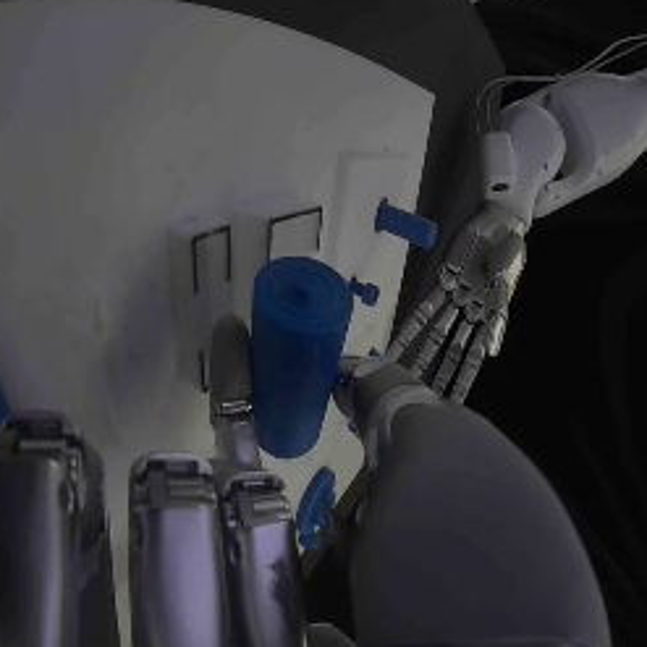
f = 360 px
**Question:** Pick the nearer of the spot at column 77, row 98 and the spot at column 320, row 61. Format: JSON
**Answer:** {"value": "spot at column 77, row 98"}

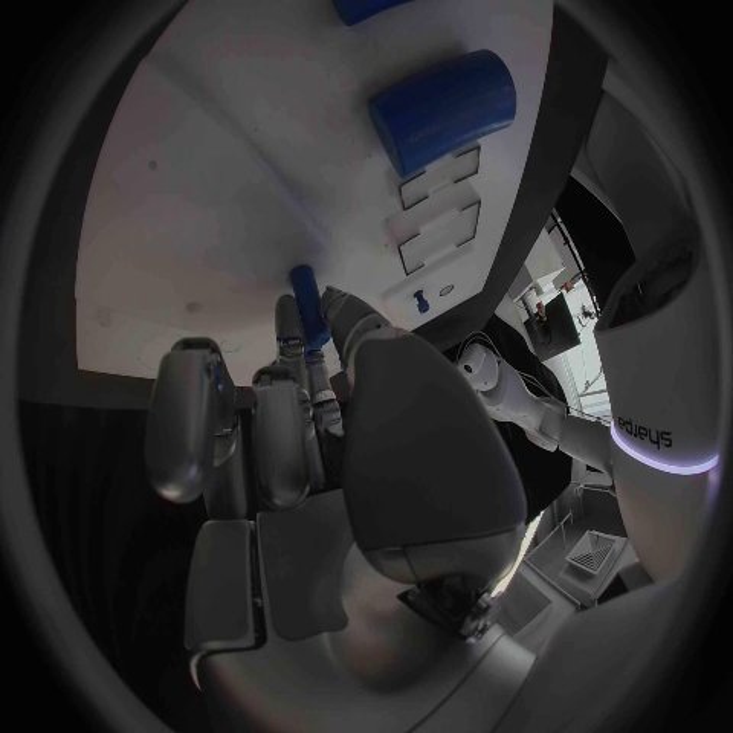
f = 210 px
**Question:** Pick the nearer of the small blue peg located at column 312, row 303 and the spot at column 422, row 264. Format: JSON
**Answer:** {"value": "small blue peg located at column 312, row 303"}

